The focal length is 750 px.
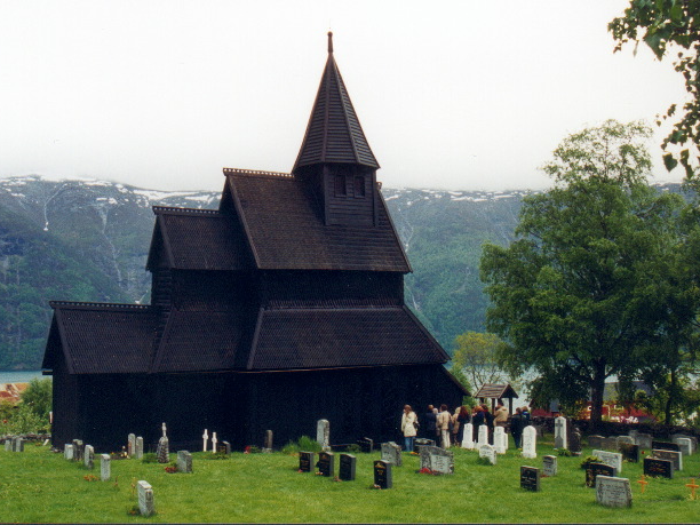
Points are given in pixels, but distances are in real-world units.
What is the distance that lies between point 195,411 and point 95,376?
13.3 feet

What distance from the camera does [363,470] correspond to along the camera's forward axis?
21.8m

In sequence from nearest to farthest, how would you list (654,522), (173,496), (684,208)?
(654,522) < (173,496) < (684,208)

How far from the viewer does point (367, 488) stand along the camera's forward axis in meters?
18.9

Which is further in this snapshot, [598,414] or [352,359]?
[598,414]

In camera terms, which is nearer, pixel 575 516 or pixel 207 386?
pixel 575 516

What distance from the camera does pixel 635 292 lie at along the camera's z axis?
112ft

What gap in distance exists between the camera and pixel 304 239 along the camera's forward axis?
105 feet

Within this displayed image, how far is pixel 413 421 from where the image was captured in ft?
87.0

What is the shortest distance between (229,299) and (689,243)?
2030cm

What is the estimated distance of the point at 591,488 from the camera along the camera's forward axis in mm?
19081

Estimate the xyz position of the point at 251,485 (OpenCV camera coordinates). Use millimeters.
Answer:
(-2575, 5798, 19363)

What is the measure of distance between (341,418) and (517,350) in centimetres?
1237

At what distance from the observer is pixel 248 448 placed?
27316 millimetres

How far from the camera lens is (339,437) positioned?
98.1 ft

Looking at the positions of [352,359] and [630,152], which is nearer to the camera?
[352,359]

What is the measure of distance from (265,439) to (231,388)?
278 cm

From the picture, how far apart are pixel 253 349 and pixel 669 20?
61.8ft

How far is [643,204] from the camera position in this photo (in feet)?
129

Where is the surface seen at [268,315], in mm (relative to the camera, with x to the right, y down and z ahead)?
(-3300, 2119, 30043)

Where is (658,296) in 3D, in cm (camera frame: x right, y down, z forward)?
(1365, 152, 3395)

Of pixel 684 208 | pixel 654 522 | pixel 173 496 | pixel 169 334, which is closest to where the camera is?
pixel 654 522

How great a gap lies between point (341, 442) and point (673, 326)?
16.7 meters
